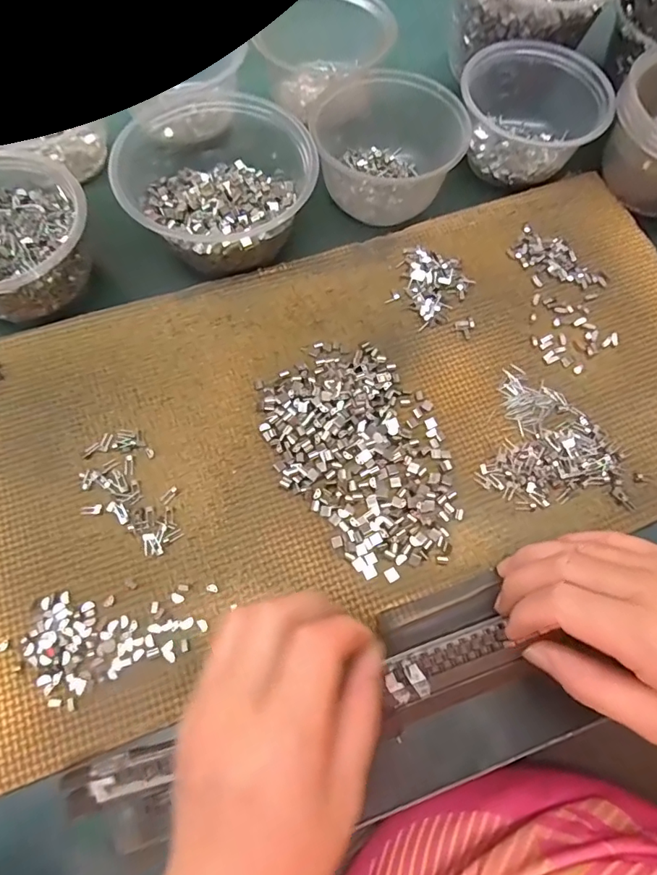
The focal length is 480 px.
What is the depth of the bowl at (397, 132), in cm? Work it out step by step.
Endpoints: (309, 128), (471, 128)
Actual span: about 12.7 cm
Span in pixels = 471 - 309 = 162 px
Depth = focal length * actual span / span in pixels = 480 * 12.7 / 162 = 37.6 cm
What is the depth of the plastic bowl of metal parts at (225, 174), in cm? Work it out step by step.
Endpoints: (108, 179), (318, 179)
Actual span: about 15.4 cm
Span in pixels = 318 - 108 = 210 px
Depth = focal length * actual span / span in pixels = 480 * 15.4 / 210 = 35.2 cm
